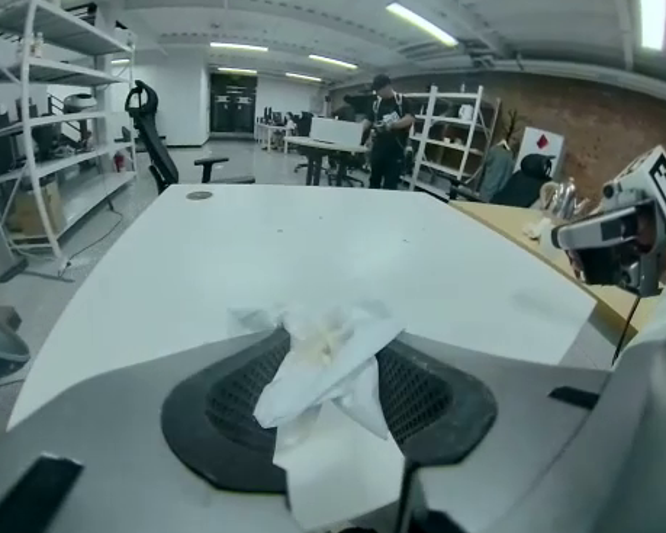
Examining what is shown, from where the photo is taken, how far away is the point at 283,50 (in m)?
3.481

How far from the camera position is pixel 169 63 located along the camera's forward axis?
10.133 ft

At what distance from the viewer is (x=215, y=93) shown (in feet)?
14.977

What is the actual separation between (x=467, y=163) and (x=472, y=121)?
33.24 inches

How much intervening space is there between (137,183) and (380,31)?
4.942m

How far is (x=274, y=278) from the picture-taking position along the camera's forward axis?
248mm

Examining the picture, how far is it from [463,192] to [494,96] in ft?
11.575

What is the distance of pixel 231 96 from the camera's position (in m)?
4.734

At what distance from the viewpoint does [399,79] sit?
4.167 meters

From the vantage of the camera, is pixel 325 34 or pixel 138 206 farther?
pixel 325 34

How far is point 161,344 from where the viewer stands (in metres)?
0.153

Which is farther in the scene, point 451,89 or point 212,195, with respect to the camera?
point 451,89

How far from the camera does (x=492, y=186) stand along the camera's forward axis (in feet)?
8.743

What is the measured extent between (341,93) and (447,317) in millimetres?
7069

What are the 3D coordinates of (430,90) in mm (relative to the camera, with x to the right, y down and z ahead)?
(1941, -3298, 3175)

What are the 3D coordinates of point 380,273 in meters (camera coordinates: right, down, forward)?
(0.063, 0.010, 0.288)

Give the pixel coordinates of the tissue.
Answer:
[315,398]

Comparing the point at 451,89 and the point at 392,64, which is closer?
the point at 451,89
